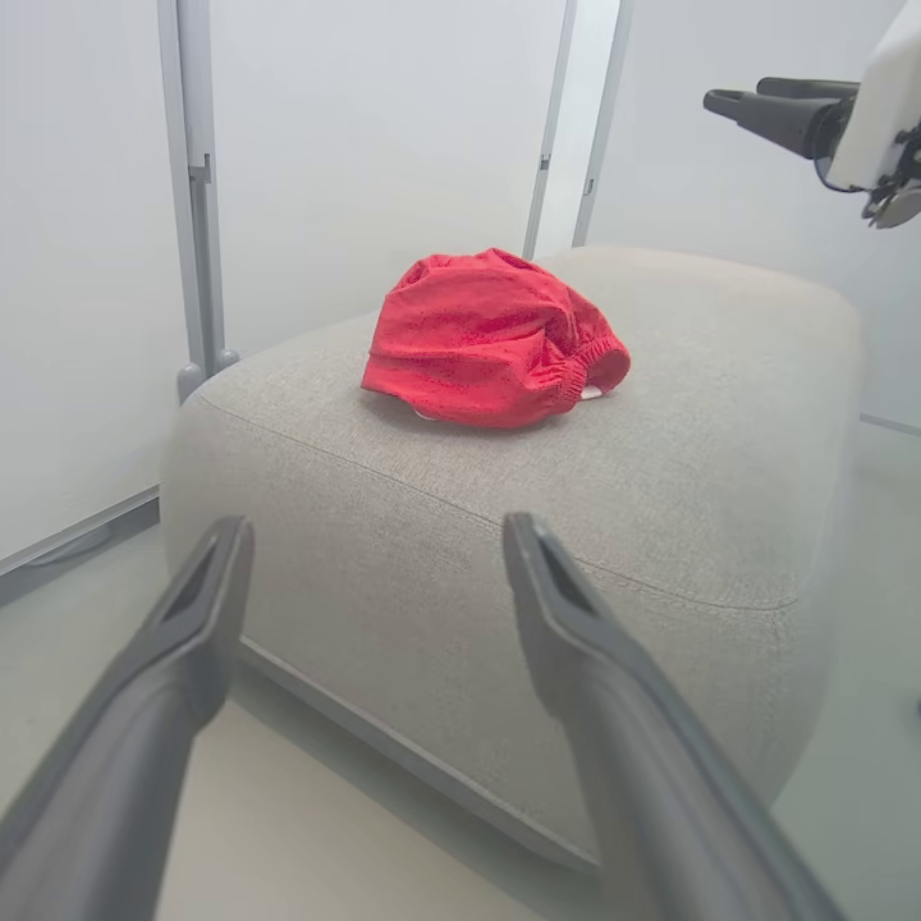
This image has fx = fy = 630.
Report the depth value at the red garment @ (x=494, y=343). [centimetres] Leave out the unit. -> 44.7
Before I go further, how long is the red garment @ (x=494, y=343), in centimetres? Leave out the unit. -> 19.3
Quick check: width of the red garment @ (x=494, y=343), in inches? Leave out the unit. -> 4.8
